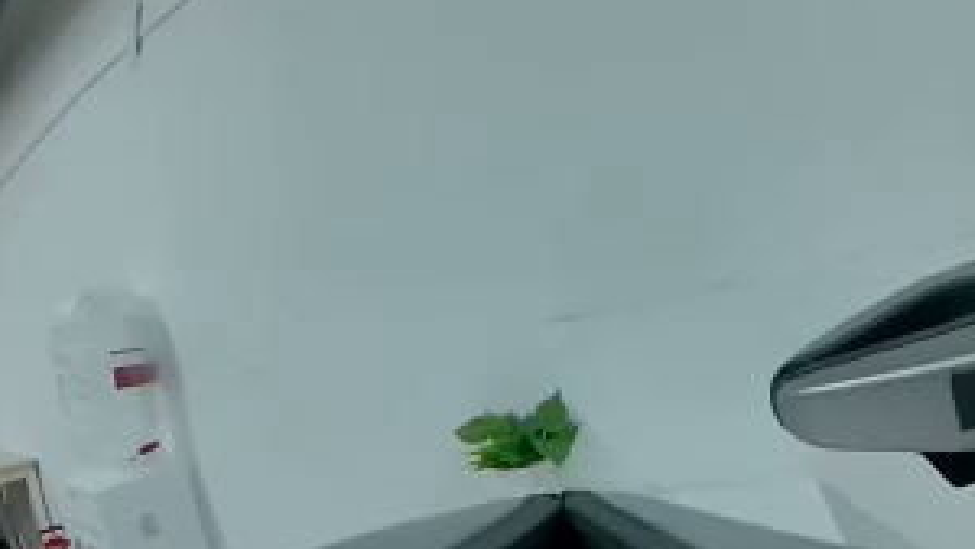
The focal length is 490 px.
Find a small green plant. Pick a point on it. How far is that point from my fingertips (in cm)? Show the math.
Where the fingertips would meet: at (578, 490), depth ≈ 11.0 cm
Small green plant: at (498, 440), depth ≈ 71.3 cm
Forward = object depth - fingertip depth = 71.3 - 11.0 = 60.3 cm
Right of the fingertips ≈ -7.6 cm
Down from the fingertips ≈ 21.2 cm
Total distance = √(forward² + right² + down²) = √(60.3² + (-7.6)² + 21.2²) = 64.4 cm
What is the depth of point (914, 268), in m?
0.61
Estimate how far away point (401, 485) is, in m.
0.86
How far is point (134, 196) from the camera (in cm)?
112.6
